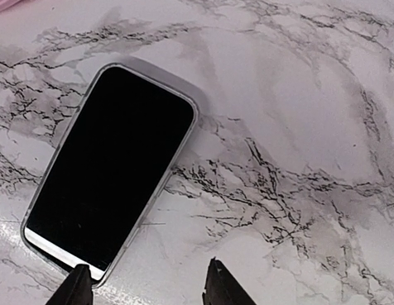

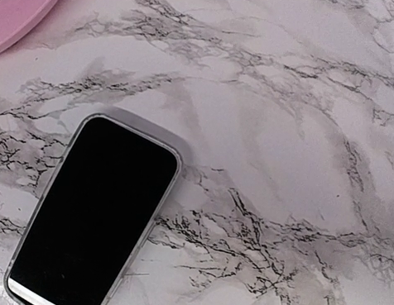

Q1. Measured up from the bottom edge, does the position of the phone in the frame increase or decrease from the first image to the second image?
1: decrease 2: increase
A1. 1

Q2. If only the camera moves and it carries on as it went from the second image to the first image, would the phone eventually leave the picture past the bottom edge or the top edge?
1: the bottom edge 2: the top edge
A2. 2

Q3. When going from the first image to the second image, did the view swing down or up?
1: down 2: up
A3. 2

